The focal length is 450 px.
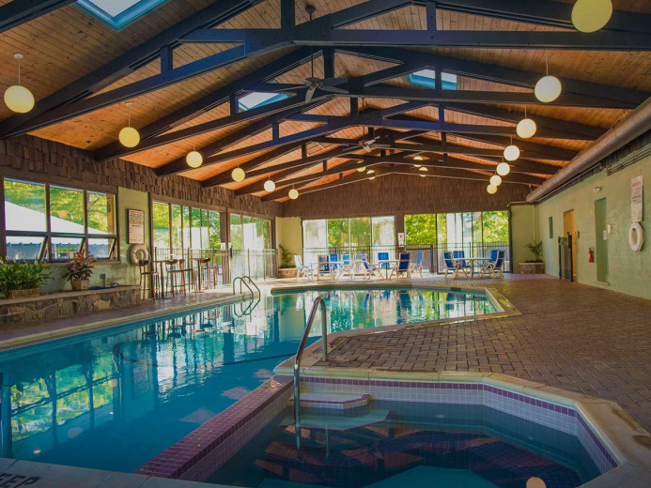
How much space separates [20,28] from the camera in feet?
16.7

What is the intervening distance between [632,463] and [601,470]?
39 cm

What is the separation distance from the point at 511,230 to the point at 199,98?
11687 millimetres

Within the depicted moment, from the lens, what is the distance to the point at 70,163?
27.1ft

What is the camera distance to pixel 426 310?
310 inches

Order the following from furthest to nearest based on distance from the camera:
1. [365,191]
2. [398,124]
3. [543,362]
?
[365,191] → [398,124] → [543,362]

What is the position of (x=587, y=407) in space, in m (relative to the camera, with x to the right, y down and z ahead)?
(1.41, 0.88, 2.49)

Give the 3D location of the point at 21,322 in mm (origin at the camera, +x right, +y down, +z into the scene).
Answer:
(-4538, 1170, 6607)

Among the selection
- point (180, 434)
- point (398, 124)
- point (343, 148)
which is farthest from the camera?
point (343, 148)

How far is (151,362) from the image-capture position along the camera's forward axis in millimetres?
4690

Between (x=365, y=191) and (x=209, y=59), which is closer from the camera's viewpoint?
(x=209, y=59)

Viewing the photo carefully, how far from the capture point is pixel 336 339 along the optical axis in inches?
187

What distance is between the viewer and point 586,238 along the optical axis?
33.1ft

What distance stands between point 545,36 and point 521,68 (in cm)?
187

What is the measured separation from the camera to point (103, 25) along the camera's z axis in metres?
5.37

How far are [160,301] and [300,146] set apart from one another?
5643 mm

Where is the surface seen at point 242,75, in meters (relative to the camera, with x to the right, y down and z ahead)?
(-1.41, -2.87, 7.68)

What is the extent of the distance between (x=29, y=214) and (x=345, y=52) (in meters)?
5.87

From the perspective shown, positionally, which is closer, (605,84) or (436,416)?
(436,416)

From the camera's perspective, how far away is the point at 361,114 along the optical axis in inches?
357

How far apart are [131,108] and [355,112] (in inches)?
162

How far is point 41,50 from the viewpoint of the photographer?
5.48 meters

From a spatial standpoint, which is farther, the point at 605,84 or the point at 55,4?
the point at 605,84
